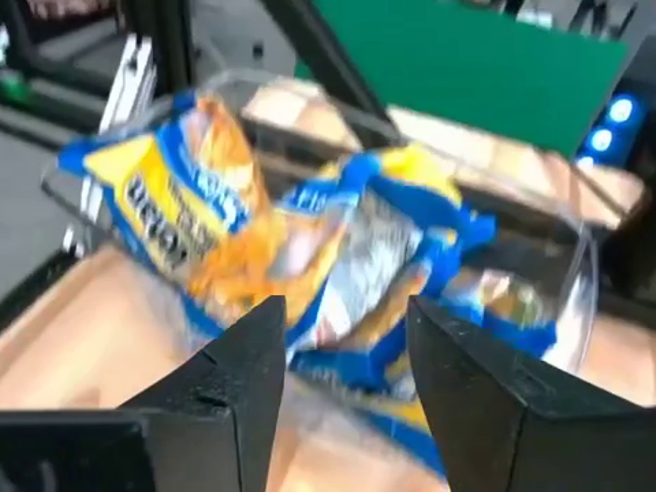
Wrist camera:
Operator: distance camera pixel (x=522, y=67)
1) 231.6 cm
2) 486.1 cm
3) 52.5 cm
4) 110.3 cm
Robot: 4) 110.3 cm
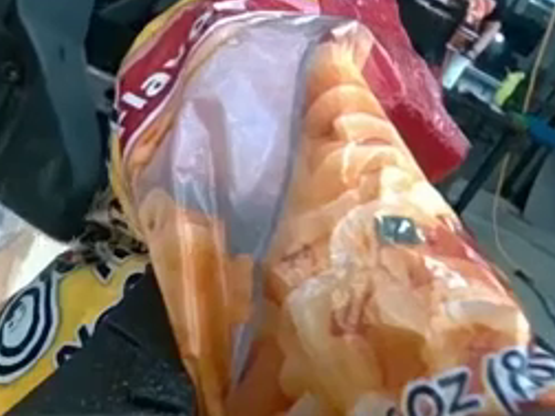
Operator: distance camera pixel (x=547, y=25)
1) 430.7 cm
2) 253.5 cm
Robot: 1) 430.7 cm
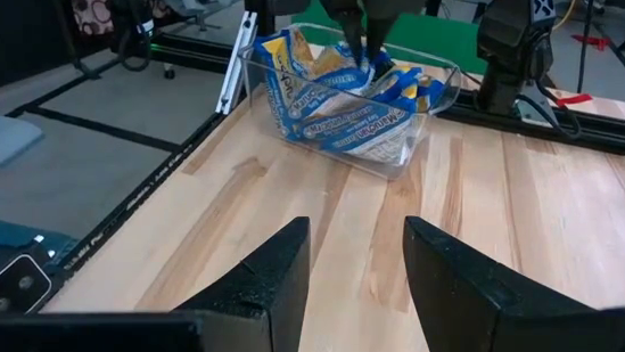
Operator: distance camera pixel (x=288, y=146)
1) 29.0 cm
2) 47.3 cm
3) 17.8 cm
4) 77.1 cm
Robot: 2) 47.3 cm
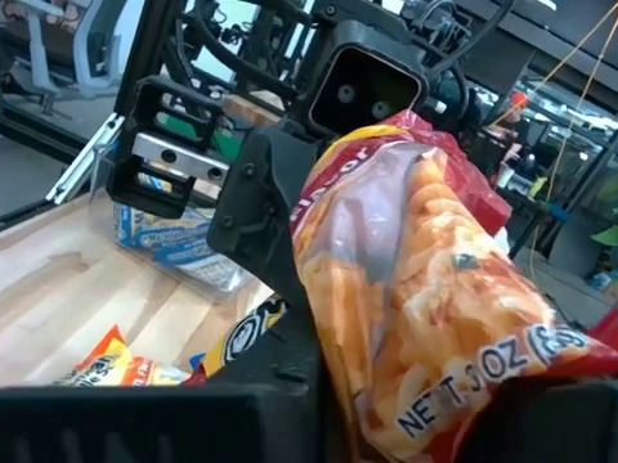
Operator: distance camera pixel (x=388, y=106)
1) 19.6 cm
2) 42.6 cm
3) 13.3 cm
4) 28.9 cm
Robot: 1) 19.6 cm
